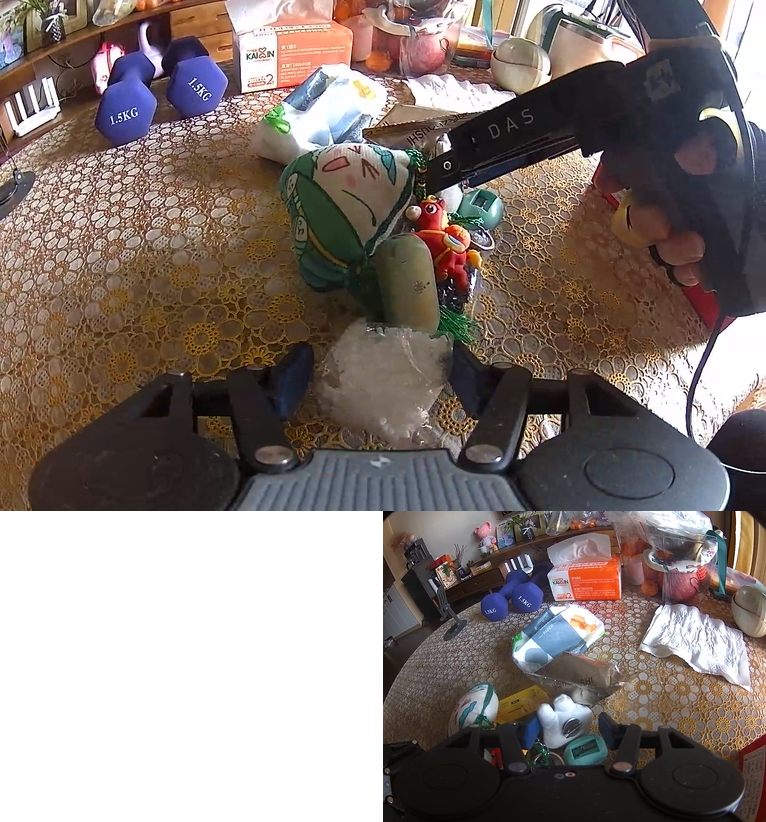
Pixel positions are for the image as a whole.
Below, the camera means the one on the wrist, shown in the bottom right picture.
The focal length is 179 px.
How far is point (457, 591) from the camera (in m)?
1.57
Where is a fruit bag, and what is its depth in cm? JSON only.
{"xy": [680, 559], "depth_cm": 20.8}
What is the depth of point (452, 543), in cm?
133.5
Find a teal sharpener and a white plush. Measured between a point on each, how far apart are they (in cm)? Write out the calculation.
Teal sharpener: at (585, 750), depth ≈ 14.4 cm
White plush: at (564, 717), depth ≈ 13.8 cm
Difference across the image ≈ 3.6 cm
Depth difference = 14.4 - 13.8 = 0.6 cm
Straight-line distance = √(difference across the image² + depth difference²) = √(3.6² + 0.6²) = 3.6 cm
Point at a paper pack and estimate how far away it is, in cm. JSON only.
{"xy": [555, 633], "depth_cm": 21.0}
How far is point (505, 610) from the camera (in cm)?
33.5
